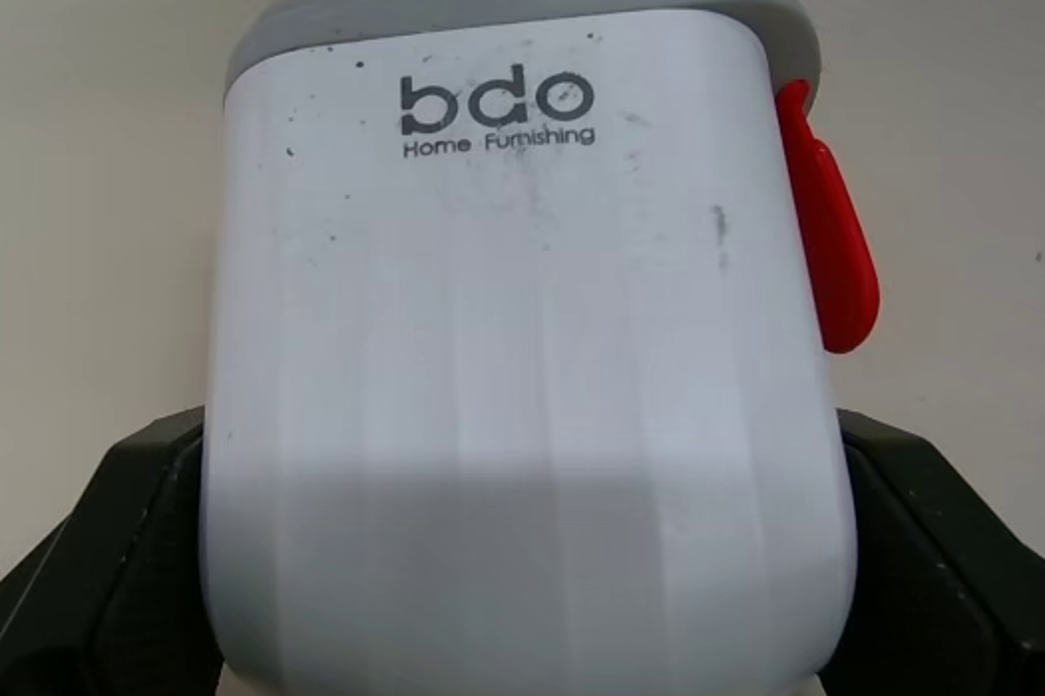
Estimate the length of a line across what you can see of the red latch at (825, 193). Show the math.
Physical size ≈ 3.2 cm
Endpoints: (802, 80), (857, 345)
Size in the image = sqrt((857 - 802)^2 + (345 - 80)^2) = 271 px
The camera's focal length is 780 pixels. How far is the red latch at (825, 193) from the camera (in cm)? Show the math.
Depth = focal length * physical size / size in the image = 780 * 3.2 / 271 = 9.2 cm
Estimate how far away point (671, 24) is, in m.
0.08
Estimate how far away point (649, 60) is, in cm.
7.7
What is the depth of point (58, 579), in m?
0.06
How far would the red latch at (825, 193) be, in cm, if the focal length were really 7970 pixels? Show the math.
Depth = focal length * physical size / size in the image = 7970 * 3.2 / 271 = 94.1 cm
